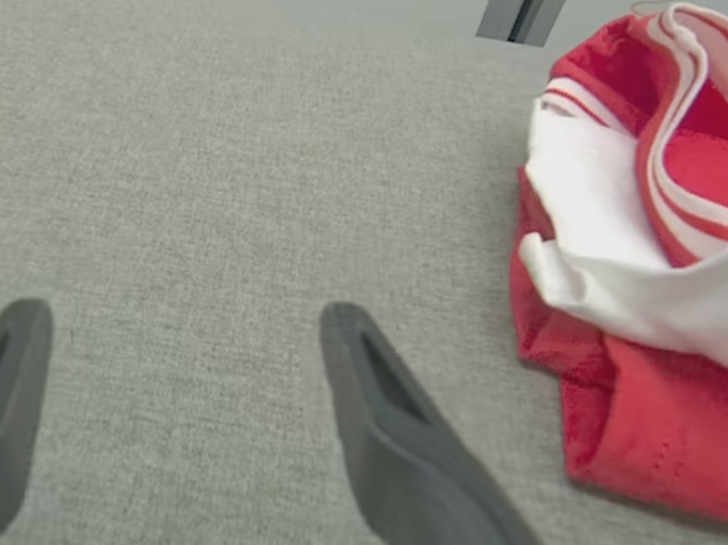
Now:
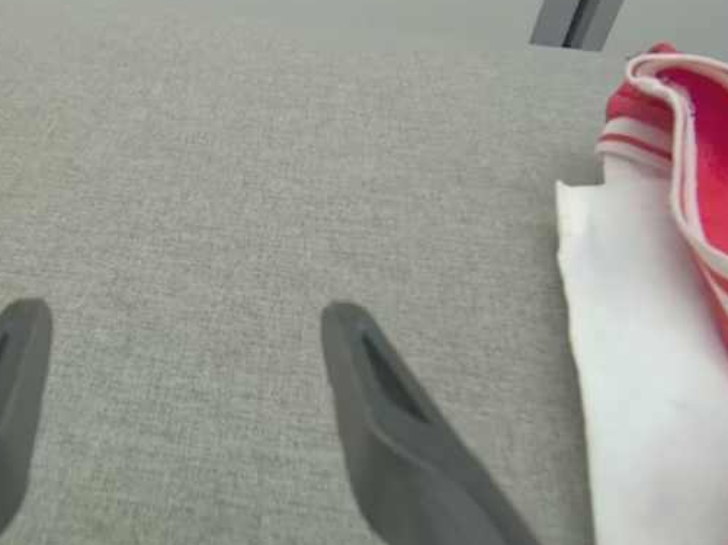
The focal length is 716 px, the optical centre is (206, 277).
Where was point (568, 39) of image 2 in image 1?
[513, 34]
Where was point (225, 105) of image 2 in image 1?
[170, 68]
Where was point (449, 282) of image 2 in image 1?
[364, 236]
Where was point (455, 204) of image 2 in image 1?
[377, 168]
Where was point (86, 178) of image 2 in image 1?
[29, 126]
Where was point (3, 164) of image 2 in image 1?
out of view
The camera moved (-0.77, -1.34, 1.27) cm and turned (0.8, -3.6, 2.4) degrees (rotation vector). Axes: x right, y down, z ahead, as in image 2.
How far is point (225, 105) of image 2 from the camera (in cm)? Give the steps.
In image 1: (170, 68)
Lens distortion: small
Corrected for the turn = (170, 68) rotated by (-0.8, 3.6, -2.4) degrees = (207, 80)
Parallax in y = 80 - 105 = -25 px
Pixels from centre = 80 - 277 = -197 px
Depth = (focal length * move down - pixels from centre * move ahead) / parallax = (716 * (-1.34) - (-197) * 1.27) / (-25) = (-959.44 - (-250.19)) / (-25) = -709.25 / (-25) = 28.4 cm
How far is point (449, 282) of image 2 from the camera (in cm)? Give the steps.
In image 1: (364, 236)
Lens distortion: small
Corrected for the turn = (364, 236) rotated by (-0.8, 3.6, -2.4) degrees = (410, 238)
Parallax in y = 238 - 282 = -44 px
Pixels from centre = 238 - 277 = -39 px
Depth = (focal length * move down - pixels from centre * move ahead) / parallax = (716 * (-1.34) - (-39) * 1.27) / (-44) = (-959.44 - (-49.53)) / (-44) = -909.91 / (-44) = 20.7 cm
